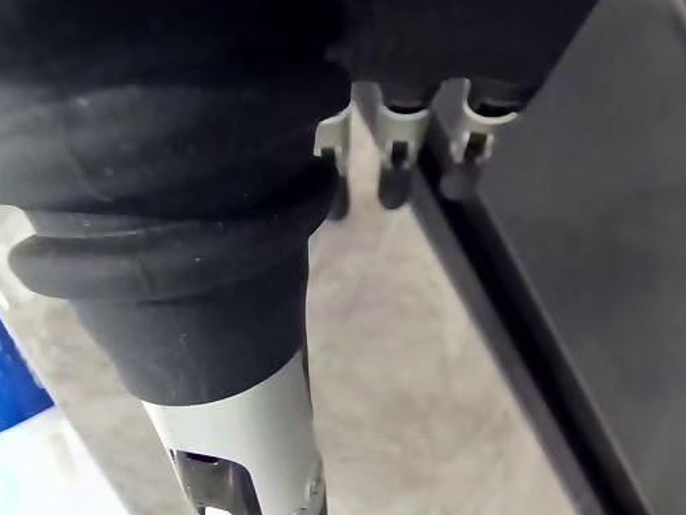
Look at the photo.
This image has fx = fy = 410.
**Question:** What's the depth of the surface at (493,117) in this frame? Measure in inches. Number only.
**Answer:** 4.9

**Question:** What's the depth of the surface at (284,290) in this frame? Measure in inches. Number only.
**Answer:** 2.6

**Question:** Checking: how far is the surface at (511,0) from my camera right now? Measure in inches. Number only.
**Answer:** 2.7

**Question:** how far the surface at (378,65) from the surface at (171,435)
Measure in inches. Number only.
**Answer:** 3.2

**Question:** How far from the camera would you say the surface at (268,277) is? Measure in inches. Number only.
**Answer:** 2.5

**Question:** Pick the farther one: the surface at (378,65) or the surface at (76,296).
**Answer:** surface at (378,65)

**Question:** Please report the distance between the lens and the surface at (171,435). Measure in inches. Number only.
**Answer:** 2.9

